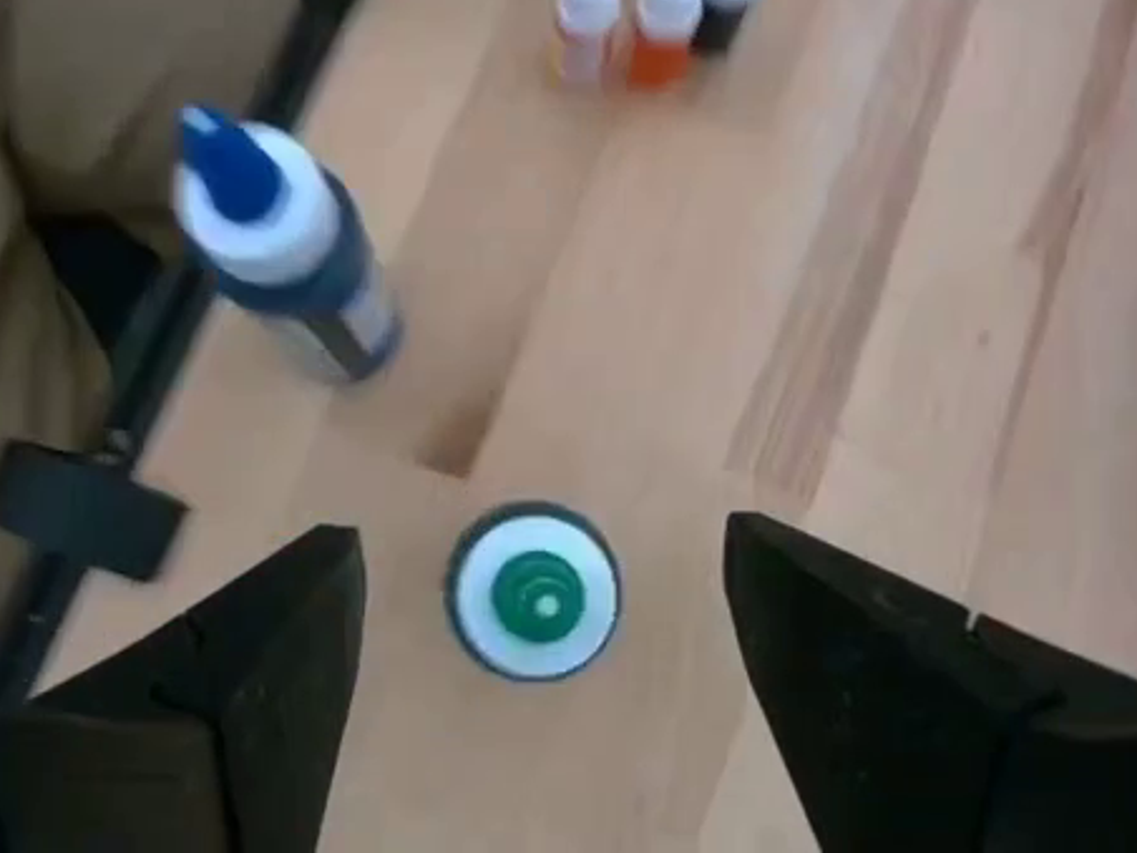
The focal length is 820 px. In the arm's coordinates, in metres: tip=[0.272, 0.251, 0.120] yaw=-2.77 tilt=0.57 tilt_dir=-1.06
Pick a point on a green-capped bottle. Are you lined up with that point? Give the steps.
Green-capped bottle: pixel (537, 592)
Going straight down, the gripper lands at: (546, 551)
Gap right in the image ≈ -0.002 m
Gap up in the image ≈ -0.007 m
Image right, in the arm's axes = (cos(yaw), sin(yaw)) = (cos(-2.77), sin(-2.77)) = (-0.932, -0.363)
Image up, in the arm's axes = (-sin(yaw), cos(yaw)) = (0.363, -0.932)
Move = gap right * image right + gap up * image up = -0.002 * (-0.932, -0.363) + (-0.007) * (0.363, -0.932) = (-0.001, 0.007) m
Target = tip + move = (0.272, 0.251) + (-0.001, 0.007) = (0.271, 0.258) m
Length of the move = sqrt((-0.001)^2 + 0.007^2) = 0.007 m
Lined up (within 0.02 m)? 0.007 < 0.02, so yes
